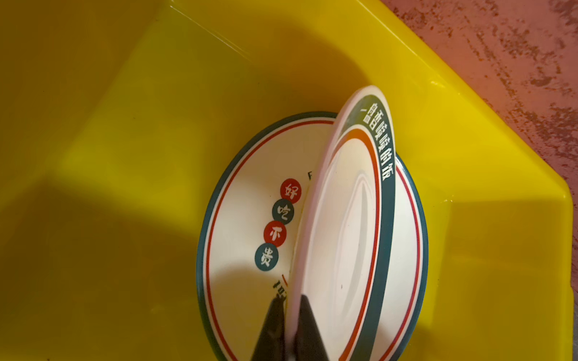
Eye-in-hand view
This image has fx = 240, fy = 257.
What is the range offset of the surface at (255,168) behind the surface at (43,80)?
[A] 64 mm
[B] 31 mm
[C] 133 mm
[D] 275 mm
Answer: [A] 64 mm
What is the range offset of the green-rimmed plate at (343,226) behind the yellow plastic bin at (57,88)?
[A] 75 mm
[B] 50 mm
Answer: [B] 50 mm
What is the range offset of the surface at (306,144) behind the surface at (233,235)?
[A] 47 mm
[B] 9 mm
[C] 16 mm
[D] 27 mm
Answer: [D] 27 mm
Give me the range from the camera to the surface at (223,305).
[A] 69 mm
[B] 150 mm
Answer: [B] 150 mm
